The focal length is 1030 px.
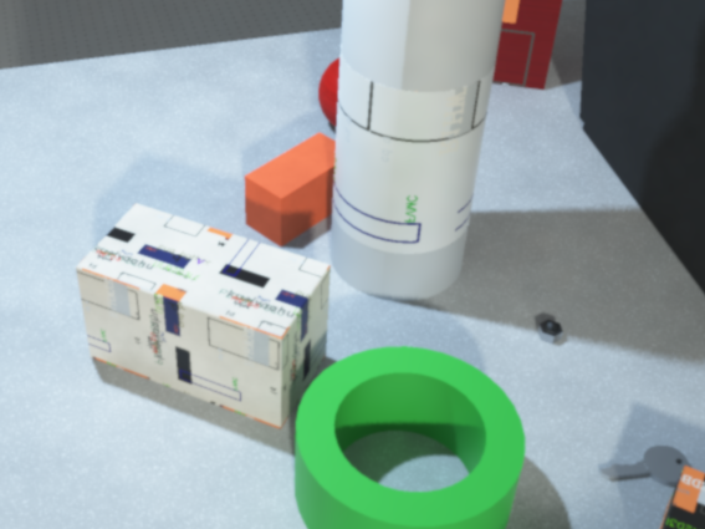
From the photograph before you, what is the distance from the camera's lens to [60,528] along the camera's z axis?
20.43 inches

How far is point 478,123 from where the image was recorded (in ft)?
1.94

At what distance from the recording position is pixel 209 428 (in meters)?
0.57

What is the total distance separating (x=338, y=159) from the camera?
62.3cm

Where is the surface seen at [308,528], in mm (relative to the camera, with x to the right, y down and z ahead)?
(-22, 134, 526)

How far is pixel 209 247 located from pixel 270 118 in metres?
0.25

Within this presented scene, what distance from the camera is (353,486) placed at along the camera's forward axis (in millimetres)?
492

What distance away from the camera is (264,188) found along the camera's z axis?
67.2 cm

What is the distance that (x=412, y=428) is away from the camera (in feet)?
1.90

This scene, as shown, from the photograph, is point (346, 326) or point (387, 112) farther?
point (346, 326)

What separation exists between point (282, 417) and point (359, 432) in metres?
0.04

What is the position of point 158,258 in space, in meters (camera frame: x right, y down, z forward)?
(-0.108, -0.003, 0.567)

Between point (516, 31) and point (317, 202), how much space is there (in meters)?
0.24

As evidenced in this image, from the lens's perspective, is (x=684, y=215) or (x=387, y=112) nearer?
(x=387, y=112)

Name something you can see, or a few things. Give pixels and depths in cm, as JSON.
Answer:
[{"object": "box", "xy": [207, 313], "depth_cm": 53.8}, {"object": "block", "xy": [291, 191], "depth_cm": 67.1}, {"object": "key", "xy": [652, 466], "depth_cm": 56.8}]

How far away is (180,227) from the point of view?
588 millimetres

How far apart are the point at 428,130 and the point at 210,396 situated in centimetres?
19.3
